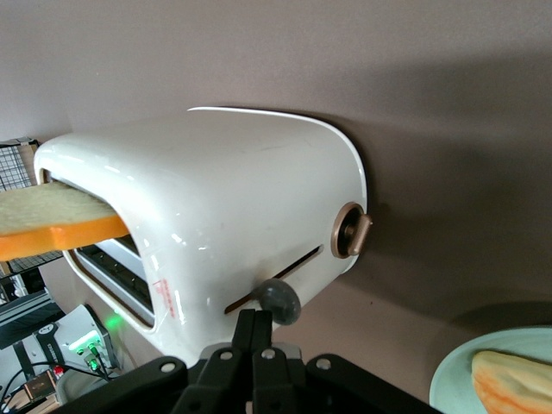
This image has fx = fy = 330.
pixel of the toaster button:
x=279, y=301
bronze dial position in the image:
x=350, y=230
